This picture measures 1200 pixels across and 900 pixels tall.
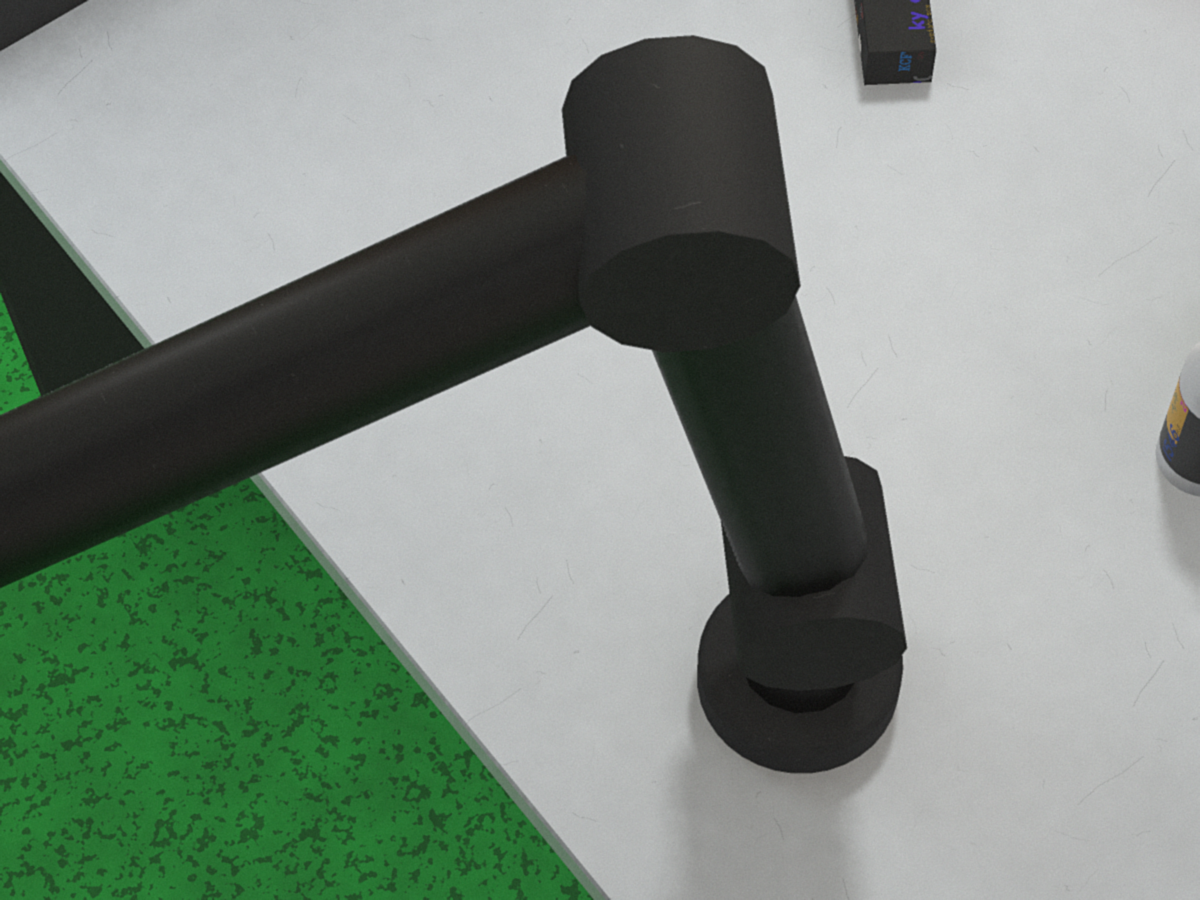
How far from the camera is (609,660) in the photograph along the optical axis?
5.278 ft

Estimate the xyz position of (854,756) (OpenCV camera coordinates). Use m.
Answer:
(0.152, 0.183, 1.565)

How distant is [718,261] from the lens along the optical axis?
3.587 ft

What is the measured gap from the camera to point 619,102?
1.11 m

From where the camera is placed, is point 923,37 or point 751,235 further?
point 923,37

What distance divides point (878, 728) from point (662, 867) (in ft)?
0.50

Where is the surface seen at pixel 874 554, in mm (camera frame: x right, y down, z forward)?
(151, 57, 1437)

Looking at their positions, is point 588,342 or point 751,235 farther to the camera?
point 588,342

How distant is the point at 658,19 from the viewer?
1.85 m

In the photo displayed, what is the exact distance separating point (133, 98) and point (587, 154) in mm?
784

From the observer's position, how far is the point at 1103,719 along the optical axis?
158.5 centimetres

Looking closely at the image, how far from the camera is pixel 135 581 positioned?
7.592ft

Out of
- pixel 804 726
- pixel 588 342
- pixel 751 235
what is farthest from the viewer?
pixel 588 342

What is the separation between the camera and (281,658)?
227.5cm

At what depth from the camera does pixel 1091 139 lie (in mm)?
1796

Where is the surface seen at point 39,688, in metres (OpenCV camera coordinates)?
(-0.484, 0.206, 2.265)

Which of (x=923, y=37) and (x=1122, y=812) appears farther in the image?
(x=923, y=37)

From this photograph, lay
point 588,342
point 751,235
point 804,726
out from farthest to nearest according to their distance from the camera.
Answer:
1. point 588,342
2. point 804,726
3. point 751,235

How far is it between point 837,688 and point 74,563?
994 mm

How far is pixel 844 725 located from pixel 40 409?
0.57m

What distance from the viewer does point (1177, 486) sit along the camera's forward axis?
166.0 cm

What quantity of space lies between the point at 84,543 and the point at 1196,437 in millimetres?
734

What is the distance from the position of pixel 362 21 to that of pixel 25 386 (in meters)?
0.71
